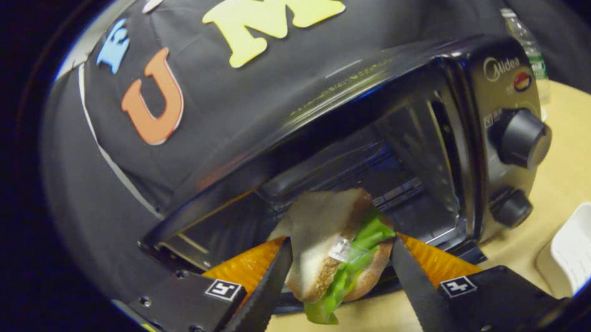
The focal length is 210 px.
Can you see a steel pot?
No.

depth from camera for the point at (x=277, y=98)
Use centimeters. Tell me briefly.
Depth: 49.5 centimetres.

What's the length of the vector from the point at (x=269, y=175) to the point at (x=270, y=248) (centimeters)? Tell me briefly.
I'd say 6.8 centimetres.

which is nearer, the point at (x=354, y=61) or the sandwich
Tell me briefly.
It looks like the sandwich is nearer.

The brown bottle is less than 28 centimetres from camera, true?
I can't spot any brown bottle.

